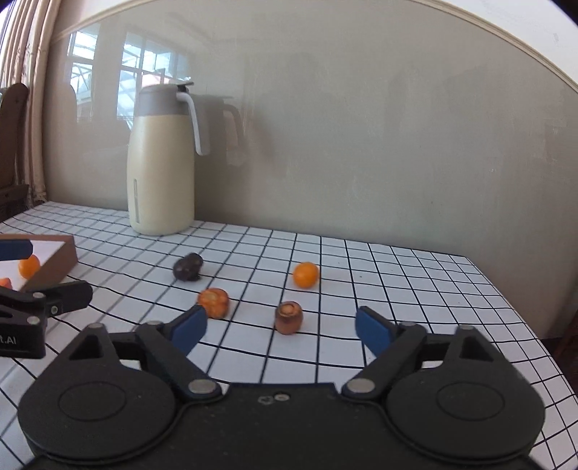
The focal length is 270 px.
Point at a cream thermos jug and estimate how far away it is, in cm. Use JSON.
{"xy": [163, 163], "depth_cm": 40.5}
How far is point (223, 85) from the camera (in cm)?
46.3
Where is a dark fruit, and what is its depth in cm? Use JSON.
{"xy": [187, 266], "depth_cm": 32.4}
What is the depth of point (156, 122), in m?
0.378
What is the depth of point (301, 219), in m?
0.545
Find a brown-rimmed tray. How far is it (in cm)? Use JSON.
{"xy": [60, 259], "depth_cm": 27.7}
